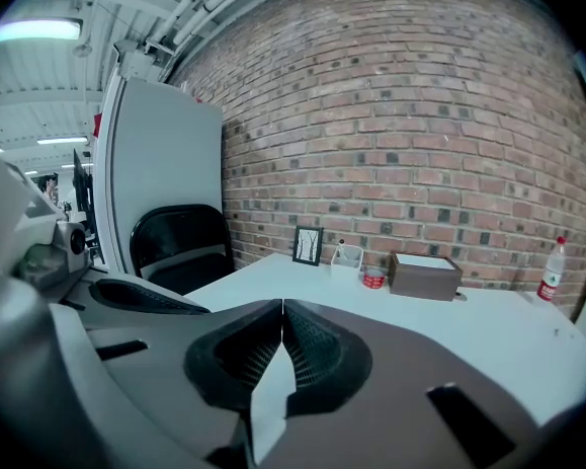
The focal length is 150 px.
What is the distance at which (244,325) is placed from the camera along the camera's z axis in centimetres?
6.9

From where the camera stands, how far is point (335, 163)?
51.5 centimetres

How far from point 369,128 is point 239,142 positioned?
631 millimetres

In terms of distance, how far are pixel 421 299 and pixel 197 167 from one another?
97.1 cm

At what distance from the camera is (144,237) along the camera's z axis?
0.399 m

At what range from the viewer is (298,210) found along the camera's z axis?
0.629 m

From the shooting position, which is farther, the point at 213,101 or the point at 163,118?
the point at 213,101

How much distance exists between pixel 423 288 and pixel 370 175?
1.258 feet

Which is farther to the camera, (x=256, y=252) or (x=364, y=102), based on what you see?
(x=256, y=252)

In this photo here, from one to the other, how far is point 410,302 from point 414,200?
0.313 metres

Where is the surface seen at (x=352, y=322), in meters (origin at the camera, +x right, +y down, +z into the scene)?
(0.032, 0.046, 0.072)

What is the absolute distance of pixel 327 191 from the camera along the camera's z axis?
1.813 ft

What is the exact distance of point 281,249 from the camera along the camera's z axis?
2.331 ft

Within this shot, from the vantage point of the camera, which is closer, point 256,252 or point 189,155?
point 189,155

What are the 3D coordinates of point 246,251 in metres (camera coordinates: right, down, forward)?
(-0.262, 0.099, 0.835)

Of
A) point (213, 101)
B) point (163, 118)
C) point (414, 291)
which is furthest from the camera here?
point (213, 101)

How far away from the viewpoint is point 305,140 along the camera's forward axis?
54.5 cm

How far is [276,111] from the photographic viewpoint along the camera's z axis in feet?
1.870

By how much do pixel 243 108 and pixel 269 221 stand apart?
0.634 m

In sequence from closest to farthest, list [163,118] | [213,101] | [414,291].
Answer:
[414,291]
[163,118]
[213,101]

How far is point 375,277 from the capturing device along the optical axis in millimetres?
423

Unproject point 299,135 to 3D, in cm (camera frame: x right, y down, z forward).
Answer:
(2.8, -40.3, 55.1)

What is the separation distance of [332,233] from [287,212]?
0.211 m
